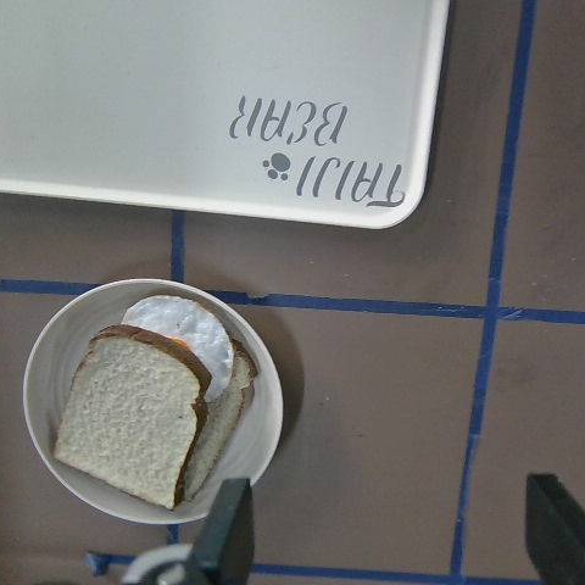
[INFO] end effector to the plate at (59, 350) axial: 0.274 m
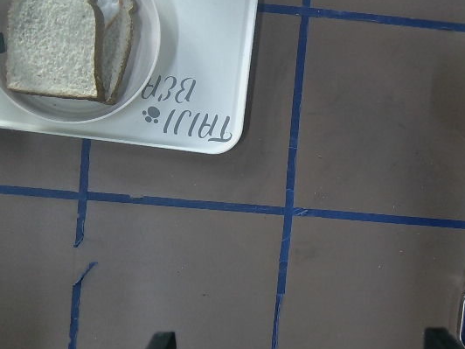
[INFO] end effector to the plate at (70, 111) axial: 0.328 m
